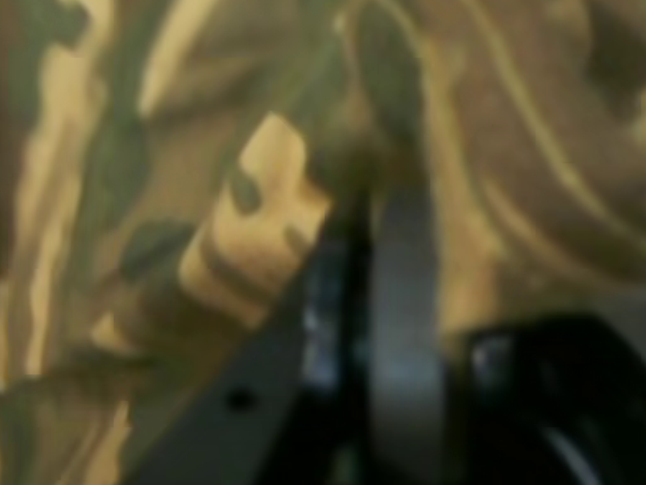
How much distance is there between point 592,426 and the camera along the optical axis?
0.08 m

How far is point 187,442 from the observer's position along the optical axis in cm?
8.0

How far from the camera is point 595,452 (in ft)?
0.24

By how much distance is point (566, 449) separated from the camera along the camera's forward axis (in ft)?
0.26
